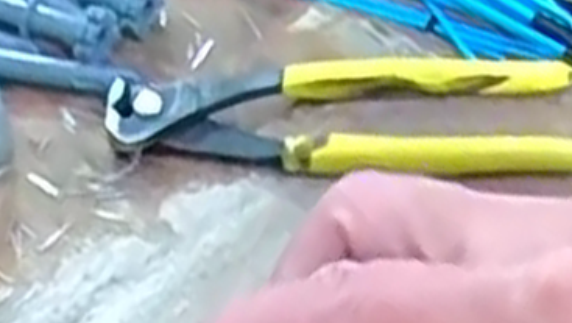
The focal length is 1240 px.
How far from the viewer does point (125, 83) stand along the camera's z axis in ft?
1.477

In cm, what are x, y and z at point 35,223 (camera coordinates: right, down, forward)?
(-8.4, 2.1, 42.3)

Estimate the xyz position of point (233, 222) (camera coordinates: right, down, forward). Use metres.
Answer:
(-0.018, 0.020, 0.420)

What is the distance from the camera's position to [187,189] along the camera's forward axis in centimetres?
43.0

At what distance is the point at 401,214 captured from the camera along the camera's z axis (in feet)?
0.753

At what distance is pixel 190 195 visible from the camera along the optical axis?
42.9 centimetres

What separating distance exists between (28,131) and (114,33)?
0.164 feet

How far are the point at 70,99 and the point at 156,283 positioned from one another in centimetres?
9.3

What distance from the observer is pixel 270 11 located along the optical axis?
1.639 ft

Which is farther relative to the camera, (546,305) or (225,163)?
(225,163)

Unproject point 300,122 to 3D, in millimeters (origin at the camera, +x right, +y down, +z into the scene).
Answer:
(5, -14, 452)

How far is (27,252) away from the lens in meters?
0.415

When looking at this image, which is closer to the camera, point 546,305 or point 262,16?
point 546,305

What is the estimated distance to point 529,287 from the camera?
0.199 meters

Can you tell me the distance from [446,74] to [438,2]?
37 millimetres

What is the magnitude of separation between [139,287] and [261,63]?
115 millimetres

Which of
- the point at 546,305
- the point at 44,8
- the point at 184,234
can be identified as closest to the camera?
the point at 546,305

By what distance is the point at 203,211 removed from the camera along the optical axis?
42.4cm

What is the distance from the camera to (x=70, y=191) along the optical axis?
43.2 cm

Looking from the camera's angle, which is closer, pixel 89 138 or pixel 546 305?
pixel 546 305

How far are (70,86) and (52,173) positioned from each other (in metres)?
0.039

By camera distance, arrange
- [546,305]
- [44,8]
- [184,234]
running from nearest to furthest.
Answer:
[546,305]
[184,234]
[44,8]

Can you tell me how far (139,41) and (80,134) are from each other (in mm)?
53
